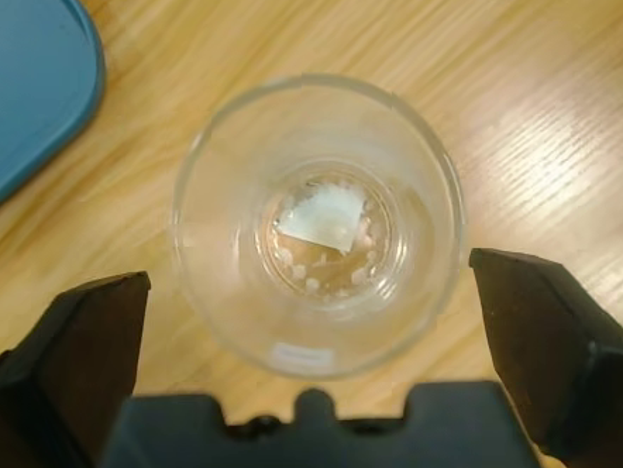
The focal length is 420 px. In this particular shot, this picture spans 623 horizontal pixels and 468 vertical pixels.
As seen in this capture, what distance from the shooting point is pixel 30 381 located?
0.068m

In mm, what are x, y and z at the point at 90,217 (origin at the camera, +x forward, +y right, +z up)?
(190, -99, 7)

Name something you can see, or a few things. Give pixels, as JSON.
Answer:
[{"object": "clear glass", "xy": [316, 226]}]

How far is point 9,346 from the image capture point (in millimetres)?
194

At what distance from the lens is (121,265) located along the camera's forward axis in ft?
0.622

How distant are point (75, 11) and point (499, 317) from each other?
199 mm

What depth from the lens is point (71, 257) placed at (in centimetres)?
19.1

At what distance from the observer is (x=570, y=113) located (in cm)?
17.3

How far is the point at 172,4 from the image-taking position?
0.185 metres

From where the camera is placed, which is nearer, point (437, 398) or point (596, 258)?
point (437, 398)

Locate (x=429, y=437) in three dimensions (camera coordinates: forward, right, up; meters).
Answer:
(0.047, 0.014, -0.024)

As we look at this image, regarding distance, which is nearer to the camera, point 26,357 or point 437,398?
point 437,398

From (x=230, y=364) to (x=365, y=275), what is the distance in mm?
74

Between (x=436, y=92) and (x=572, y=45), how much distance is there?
0.054 m

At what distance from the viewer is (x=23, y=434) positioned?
6.9cm

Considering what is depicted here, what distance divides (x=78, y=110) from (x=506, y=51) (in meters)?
0.174

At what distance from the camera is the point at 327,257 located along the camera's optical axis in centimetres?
18.2

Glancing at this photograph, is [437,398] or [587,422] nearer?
[437,398]
